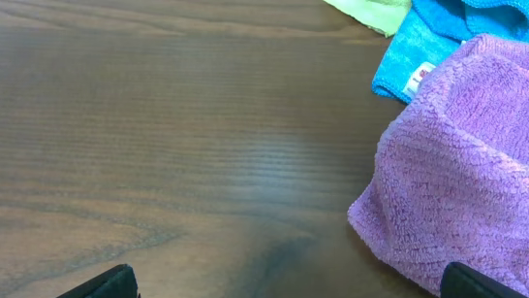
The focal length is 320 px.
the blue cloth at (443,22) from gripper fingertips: 273 mm.
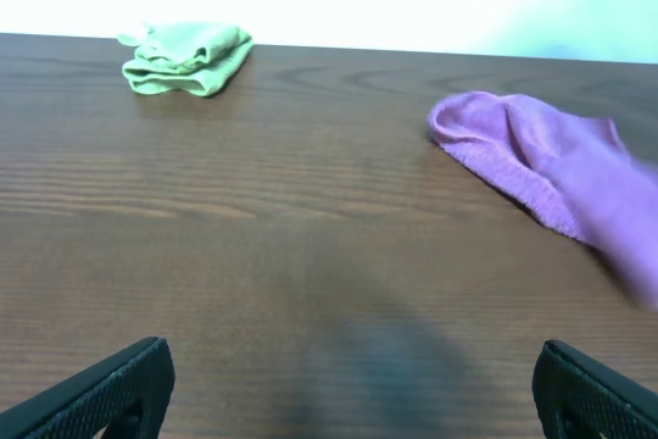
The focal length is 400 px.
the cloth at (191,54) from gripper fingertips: 433 mm.
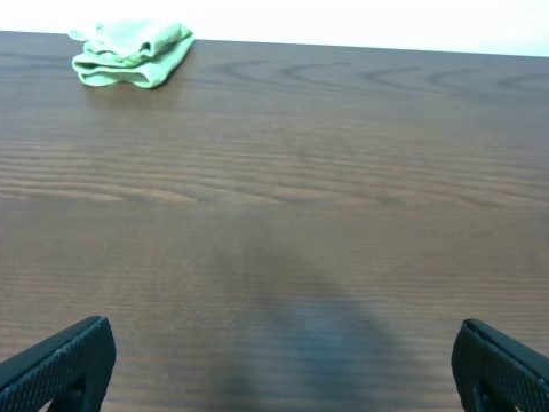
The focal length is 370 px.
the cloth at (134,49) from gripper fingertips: 431 mm.
